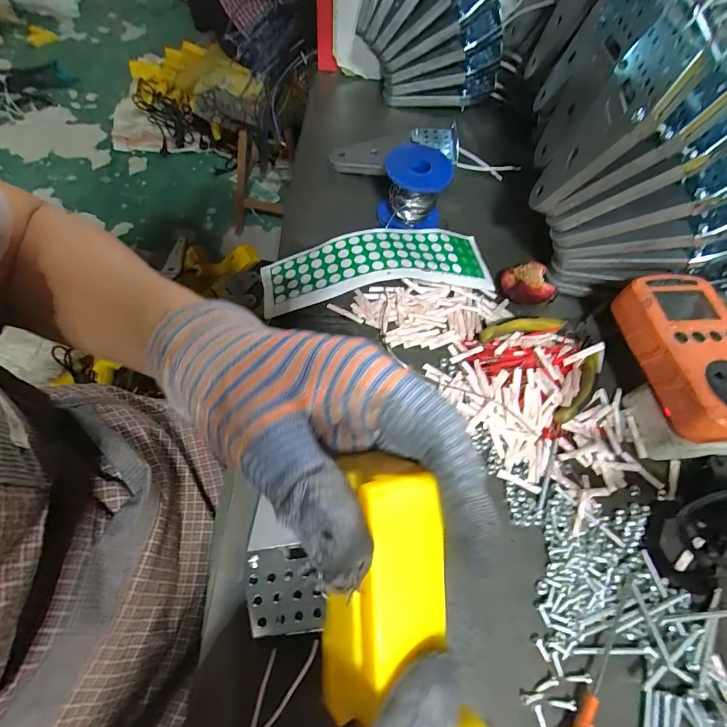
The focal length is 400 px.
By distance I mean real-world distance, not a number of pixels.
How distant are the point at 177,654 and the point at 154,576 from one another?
3.34 inches

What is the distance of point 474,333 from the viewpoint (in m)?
0.349

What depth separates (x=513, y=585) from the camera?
26.3 centimetres

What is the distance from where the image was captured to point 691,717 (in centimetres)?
23.1

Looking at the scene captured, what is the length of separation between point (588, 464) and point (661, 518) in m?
0.059

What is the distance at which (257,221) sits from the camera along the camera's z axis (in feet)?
4.749

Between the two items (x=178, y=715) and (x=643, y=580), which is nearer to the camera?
(x=643, y=580)

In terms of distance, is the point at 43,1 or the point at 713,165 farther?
the point at 43,1

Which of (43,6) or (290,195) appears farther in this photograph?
(43,6)

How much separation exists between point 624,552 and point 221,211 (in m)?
1.496

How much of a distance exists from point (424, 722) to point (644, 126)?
1.056 feet

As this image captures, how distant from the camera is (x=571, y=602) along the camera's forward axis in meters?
0.256

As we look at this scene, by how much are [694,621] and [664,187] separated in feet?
0.955

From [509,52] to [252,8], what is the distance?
58.6cm

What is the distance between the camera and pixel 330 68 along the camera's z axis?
53.8 cm

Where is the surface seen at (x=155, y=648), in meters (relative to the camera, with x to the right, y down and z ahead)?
(-0.161, 0.221, 0.311)

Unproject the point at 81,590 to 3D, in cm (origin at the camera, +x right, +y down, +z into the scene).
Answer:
(-18.0, 14.5, 25.5)

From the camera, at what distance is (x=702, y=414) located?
262mm

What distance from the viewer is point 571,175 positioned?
0.986 feet

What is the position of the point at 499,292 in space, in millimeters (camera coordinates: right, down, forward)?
(128, -66, 376)

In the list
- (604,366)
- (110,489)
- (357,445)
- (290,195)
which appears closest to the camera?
(357,445)

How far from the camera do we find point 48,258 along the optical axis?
224 millimetres

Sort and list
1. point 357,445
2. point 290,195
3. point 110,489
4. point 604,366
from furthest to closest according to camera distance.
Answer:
point 290,195, point 604,366, point 110,489, point 357,445
